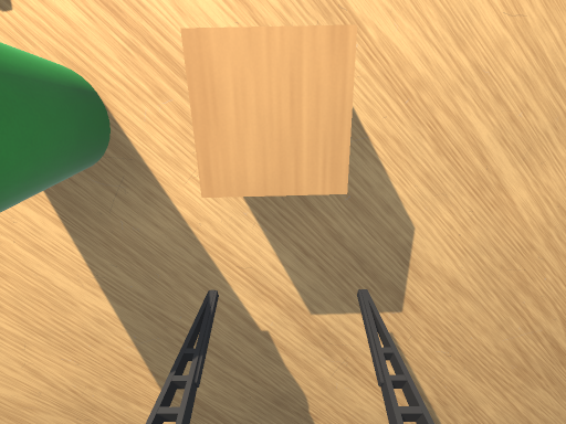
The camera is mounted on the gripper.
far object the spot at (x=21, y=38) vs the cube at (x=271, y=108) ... the spot at (x=21, y=38)
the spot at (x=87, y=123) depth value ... 0.11 metres
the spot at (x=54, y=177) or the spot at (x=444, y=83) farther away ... the spot at (x=444, y=83)
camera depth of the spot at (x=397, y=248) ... 0.15 metres
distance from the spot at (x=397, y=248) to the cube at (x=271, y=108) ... 0.11 metres
